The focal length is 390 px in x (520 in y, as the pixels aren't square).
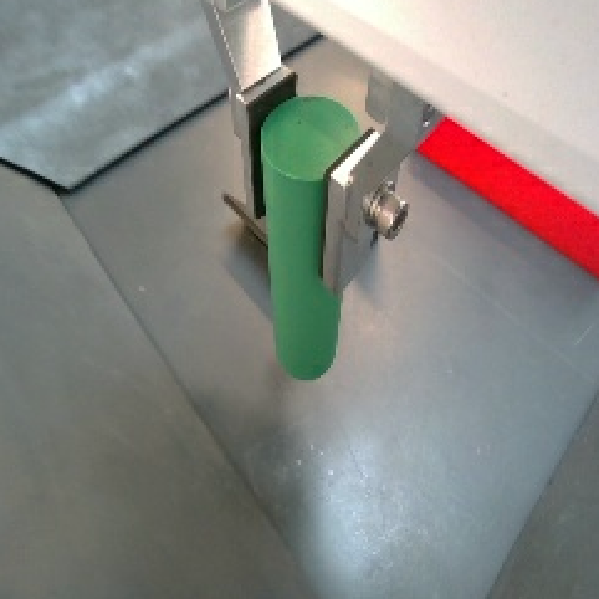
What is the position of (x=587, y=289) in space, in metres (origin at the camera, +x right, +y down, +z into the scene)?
(0.266, -0.007, 0.364)

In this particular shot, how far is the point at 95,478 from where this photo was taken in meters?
0.211

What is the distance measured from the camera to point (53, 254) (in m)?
0.347

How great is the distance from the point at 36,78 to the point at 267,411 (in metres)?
0.407

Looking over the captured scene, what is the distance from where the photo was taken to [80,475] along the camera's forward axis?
207mm

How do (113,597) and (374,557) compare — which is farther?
(374,557)

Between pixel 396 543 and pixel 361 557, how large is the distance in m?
0.025

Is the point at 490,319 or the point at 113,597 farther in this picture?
the point at 490,319

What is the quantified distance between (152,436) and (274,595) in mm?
109

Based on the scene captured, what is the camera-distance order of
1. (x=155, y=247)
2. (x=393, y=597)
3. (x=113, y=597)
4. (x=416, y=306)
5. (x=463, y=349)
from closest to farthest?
(x=113, y=597) → (x=393, y=597) → (x=463, y=349) → (x=416, y=306) → (x=155, y=247)

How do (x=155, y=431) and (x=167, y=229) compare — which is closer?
(x=155, y=431)

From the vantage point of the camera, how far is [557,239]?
0.385 metres

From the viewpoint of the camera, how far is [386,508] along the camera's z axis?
27.6cm

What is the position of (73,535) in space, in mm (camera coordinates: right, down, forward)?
(-110, 86, 182)

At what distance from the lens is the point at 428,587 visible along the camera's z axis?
0.822 ft

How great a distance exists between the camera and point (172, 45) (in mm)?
515

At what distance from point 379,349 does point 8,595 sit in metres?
0.271

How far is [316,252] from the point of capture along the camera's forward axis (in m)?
0.137

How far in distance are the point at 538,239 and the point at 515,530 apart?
228 millimetres

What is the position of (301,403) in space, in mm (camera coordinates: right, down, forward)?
(2, 64, 316)

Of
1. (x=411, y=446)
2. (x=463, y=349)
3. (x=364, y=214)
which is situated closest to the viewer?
(x=364, y=214)

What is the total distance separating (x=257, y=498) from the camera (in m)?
0.280

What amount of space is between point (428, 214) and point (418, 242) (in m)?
0.035
